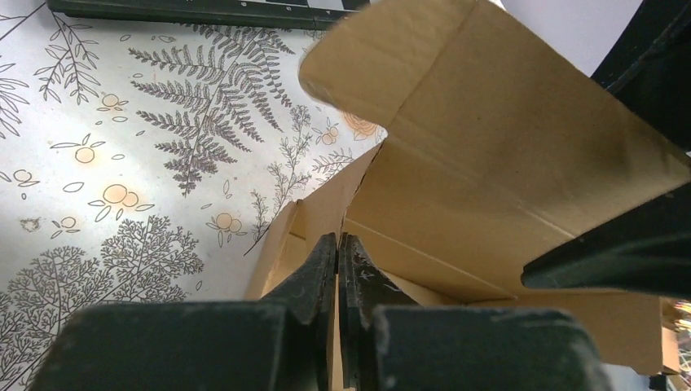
**Question:** ok so the spot at column 19, row 169 and the spot at column 257, row 155, which one is further away from the camera in this shot
**Answer:** spot at column 257, row 155

**Question:** What's the distance from my viewpoint to the spot at column 420, row 232? Give it in cm.
**Answer:** 19

**Question:** How far off is the spot at column 117, row 187 from whoever took this picture? Give it in cm.
**Answer:** 19

**Question:** How big is the depth gap between the spot at column 111, row 78 and the spot at column 648, row 63? Give it in cm.
**Answer:** 9

**Question:** Estimate how far from the lens the spot at column 254, row 294 is. Give it in cm.
**Answer:** 21

**Question:** What distance separates the spot at column 648, row 63 from the spot at column 254, row 294? Give it in cm.
**Answer:** 20

